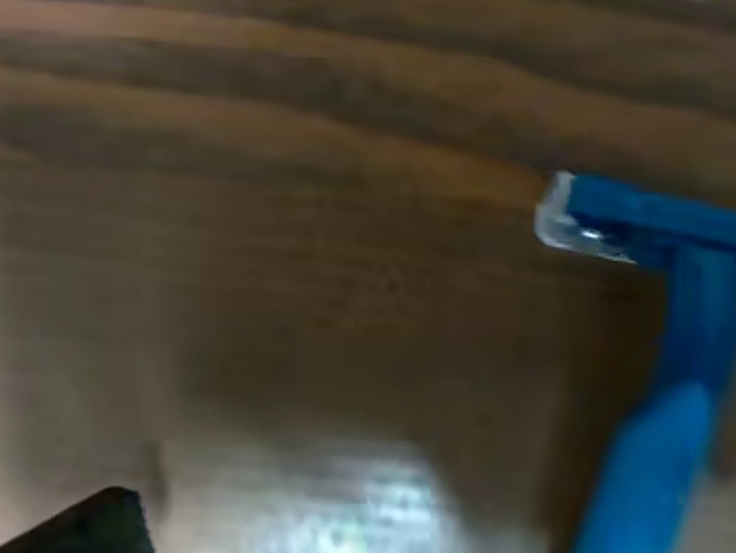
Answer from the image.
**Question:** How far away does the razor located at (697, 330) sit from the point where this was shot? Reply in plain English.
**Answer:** The razor located at (697, 330) appears at a camera distance of 82 millimeters.

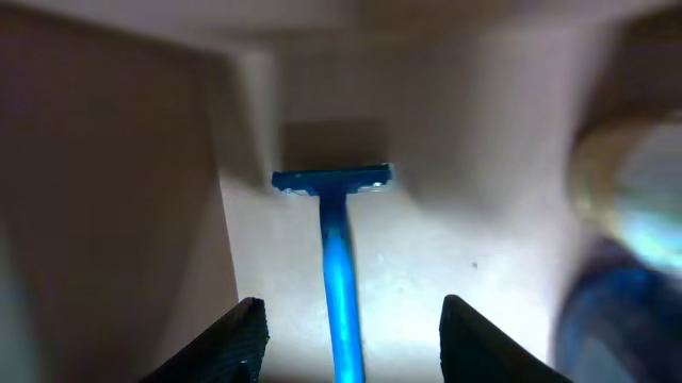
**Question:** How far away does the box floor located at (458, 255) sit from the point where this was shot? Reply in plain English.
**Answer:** The box floor located at (458, 255) appears at a camera distance of 131 millimeters.

